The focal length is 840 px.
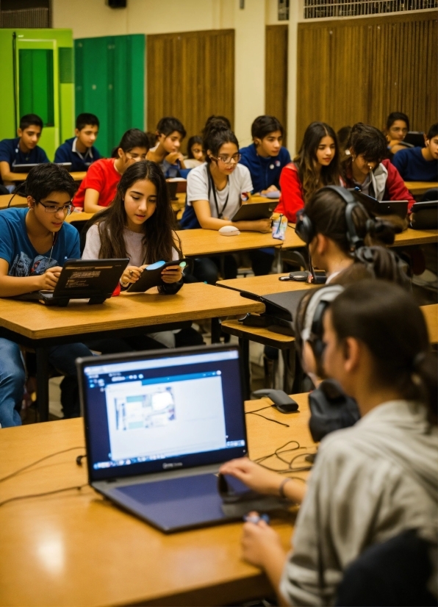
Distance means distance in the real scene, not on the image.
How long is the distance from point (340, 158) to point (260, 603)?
3.52 m

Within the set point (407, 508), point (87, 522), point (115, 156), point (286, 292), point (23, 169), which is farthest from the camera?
point (23, 169)

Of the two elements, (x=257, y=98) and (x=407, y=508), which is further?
(x=257, y=98)

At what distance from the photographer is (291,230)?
5160mm

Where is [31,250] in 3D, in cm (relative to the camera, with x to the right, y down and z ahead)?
(-76, -22, 341)

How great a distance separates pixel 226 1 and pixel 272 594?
29.1ft

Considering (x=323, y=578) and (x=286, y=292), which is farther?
(x=286, y=292)

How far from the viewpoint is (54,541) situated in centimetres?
157

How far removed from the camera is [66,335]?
121 inches

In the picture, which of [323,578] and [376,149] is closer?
[323,578]

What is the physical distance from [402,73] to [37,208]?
6052 mm

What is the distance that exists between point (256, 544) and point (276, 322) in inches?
78.4

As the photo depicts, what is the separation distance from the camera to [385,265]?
1962mm

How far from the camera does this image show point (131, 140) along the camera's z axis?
18.3ft

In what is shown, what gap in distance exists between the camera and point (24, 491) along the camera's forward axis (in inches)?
70.3

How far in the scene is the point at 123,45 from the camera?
10180mm

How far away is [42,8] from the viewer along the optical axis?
1012cm

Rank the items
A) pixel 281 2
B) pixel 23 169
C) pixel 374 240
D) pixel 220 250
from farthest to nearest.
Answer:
1. pixel 281 2
2. pixel 23 169
3. pixel 220 250
4. pixel 374 240

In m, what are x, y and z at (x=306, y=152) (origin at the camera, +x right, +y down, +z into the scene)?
(0.54, -0.93, 5.16)

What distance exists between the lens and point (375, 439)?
1268mm

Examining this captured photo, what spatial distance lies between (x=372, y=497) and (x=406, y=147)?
6.86 metres

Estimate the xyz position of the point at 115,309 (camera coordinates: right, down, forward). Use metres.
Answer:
(-0.41, 0.02, 3.33)

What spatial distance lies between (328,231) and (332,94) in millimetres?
7083
